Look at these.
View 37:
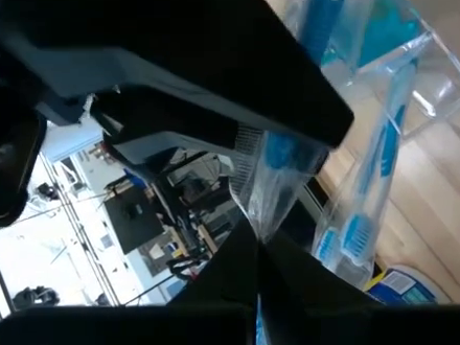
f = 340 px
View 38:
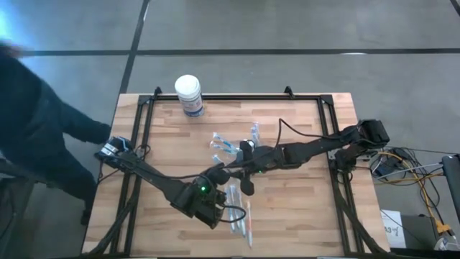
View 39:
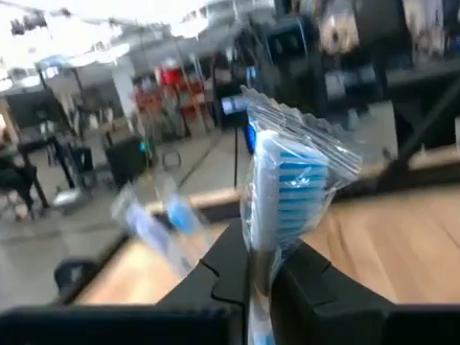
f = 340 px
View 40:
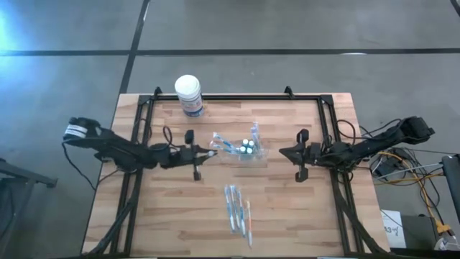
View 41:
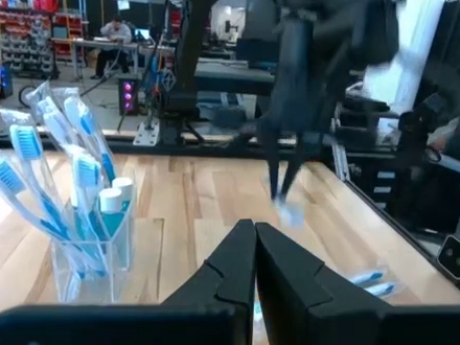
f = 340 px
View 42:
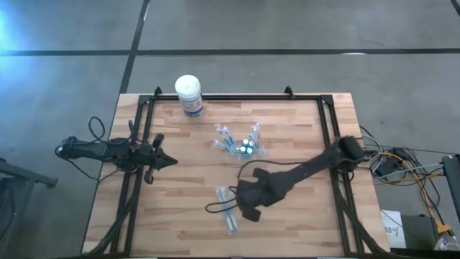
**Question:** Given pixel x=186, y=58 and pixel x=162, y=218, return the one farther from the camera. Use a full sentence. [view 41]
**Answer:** Comparing how far pixel x=186, y=58 and pixel x=162, y=218 are from the camera, the farther is pixel x=186, y=58.

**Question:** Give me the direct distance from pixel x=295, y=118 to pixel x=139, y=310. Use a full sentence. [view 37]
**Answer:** Going straight from pixel x=295, y=118 to pixel x=139, y=310 covers 0.065 m.

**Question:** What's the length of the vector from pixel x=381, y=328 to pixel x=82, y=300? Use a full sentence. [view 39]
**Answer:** As the crow flies, pixel x=381, y=328 to pixel x=82, y=300 is 0.611 m.

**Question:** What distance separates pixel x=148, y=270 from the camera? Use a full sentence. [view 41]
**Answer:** Pixel x=148, y=270 is at a depth of 0.429 m.

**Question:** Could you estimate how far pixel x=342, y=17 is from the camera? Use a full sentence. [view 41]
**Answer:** The distance between the lens and pixel x=342, y=17 is 0.333 m.

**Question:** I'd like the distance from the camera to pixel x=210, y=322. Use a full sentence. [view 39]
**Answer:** The camera sees pixel x=210, y=322 at a depth of 0.035 m.

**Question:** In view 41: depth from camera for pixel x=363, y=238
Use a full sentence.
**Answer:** The z-distance from the camera to pixel x=363, y=238 is 0.537 m.

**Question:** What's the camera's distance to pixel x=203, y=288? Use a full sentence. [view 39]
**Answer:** The camera depth at pixel x=203, y=288 is 0.064 m.

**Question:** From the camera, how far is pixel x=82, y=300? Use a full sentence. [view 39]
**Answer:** The photo places pixel x=82, y=300 at a depth of 0.553 m.

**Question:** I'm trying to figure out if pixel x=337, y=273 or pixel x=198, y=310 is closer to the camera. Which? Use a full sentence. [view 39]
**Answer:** Between pixel x=337, y=273 and pixel x=198, y=310, the one more in the foreground is pixel x=198, y=310.

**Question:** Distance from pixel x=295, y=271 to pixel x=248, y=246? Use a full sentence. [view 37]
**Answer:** The actual distance between pixel x=248, y=246 and pixel x=295, y=271 is close to 0.017 m.

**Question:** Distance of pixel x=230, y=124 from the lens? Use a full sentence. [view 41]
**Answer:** Relative to the camera, pixel x=230, y=124 sits at a depth of 0.431 m.

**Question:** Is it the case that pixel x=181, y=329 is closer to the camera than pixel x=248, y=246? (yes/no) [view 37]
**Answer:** Yes.

